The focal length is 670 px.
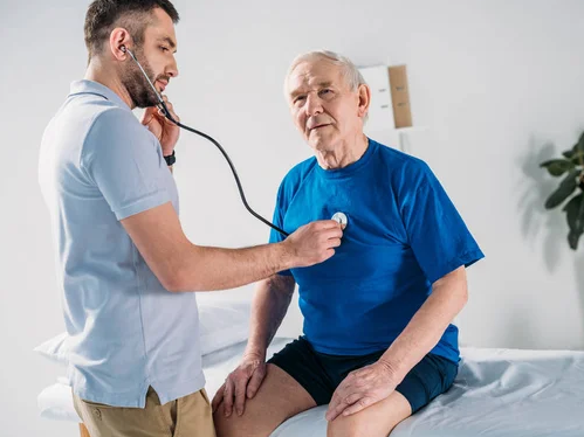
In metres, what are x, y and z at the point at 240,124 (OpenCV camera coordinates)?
(-0.24, -0.44, 3.19)

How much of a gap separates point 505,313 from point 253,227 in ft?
4.18

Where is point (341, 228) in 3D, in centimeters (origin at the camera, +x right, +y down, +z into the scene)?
(11, 2, 150)

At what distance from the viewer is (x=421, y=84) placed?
3.15m

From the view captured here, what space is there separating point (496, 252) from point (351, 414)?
2.10 metres

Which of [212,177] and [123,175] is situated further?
[212,177]

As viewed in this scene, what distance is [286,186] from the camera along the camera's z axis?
173 centimetres

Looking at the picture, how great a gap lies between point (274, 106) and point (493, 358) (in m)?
1.81

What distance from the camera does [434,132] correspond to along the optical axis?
316cm

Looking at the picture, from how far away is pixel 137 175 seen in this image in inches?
47.0

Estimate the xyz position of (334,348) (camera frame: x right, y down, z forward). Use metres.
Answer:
(0.10, 0.30, 1.55)

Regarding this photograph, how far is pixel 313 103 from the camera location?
5.18 feet

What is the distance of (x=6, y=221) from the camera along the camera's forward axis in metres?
3.01

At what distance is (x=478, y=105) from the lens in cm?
314

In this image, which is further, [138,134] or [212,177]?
[212,177]

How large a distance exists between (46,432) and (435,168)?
216cm

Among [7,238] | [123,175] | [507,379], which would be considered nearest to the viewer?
[123,175]

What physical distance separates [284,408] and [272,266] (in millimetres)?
364

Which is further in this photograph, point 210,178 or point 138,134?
point 210,178

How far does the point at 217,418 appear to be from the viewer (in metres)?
1.52

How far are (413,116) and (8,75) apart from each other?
1.83 meters

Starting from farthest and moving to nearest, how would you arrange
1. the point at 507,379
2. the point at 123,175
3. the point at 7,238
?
the point at 7,238, the point at 507,379, the point at 123,175

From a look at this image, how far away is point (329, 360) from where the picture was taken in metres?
1.55
